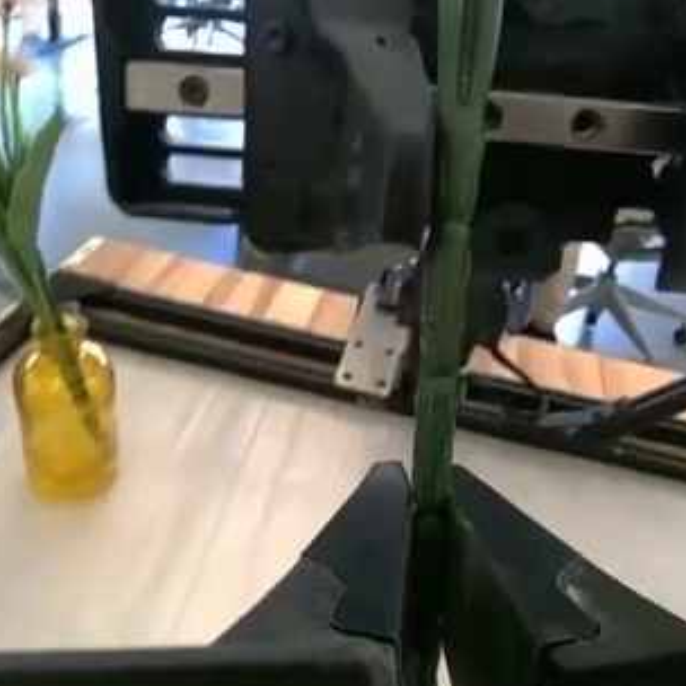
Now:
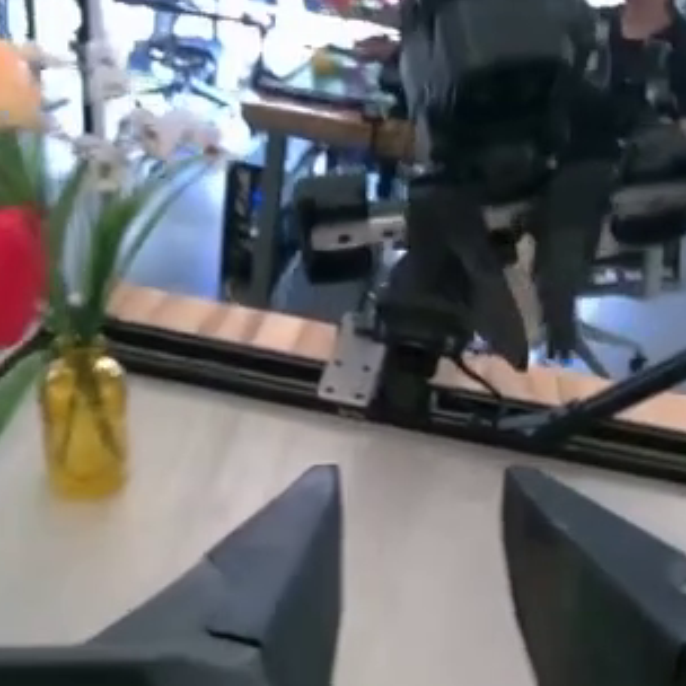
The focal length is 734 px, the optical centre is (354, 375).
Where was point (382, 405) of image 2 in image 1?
[406, 395]
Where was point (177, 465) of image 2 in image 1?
[173, 461]
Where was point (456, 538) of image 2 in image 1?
hidden
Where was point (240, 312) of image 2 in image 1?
[252, 281]
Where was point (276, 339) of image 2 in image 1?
[290, 313]
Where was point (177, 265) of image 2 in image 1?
hidden
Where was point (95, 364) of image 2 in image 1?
[79, 351]
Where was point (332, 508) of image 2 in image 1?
on the gripper
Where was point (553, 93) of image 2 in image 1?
moved
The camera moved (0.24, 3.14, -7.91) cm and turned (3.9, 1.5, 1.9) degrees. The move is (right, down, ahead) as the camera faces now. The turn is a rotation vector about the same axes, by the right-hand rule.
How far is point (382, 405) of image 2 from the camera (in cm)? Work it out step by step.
In image 1: (406, 395)
Lens distortion: small
With the camera's turn undone = (406, 395) rotated by (-3.9, -1.5, -1.9) degrees = (388, 444)
Parallax in y = 444 − 405 = 39 px
Pixels from centre = 444 − 375 = 69 px
Depth = (focal length × move down − pixels from centre × move ahead) ÷ parallax = (734 × 3.14 − 69 × (-7.91)) ÷ 39 = (2304.76 − (-545.79)) ÷ 39 = 2850.55 ÷ 39 = 73.1 cm
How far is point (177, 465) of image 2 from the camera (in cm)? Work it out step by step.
In image 1: (173, 461)
Lens distortion: small
With the camera's turn undone = (173, 461) rotated by (-3.9, -1.5, -1.9) degrees = (154, 519)
Parallax in y = 519 − 465 = 54 px
Pixels from centre = 519 − 375 = 144 px
Depth = (focal length × move down − pixels from centre × move ahead) ÷ parallax = (734 × 3.14 − 144 × (-7.91)) ÷ 54 = (2304.76 − (-1139.04)) ÷ 54 = 3443.8 ÷ 54 = 63.8 cm
